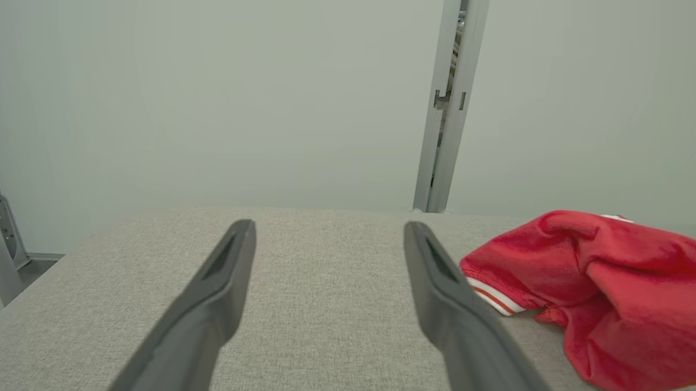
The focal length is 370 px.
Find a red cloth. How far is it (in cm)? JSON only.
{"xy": [669, 318], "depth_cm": 20.8}
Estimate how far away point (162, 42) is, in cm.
70.0
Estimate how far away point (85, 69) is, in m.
0.724
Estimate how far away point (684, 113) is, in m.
0.733
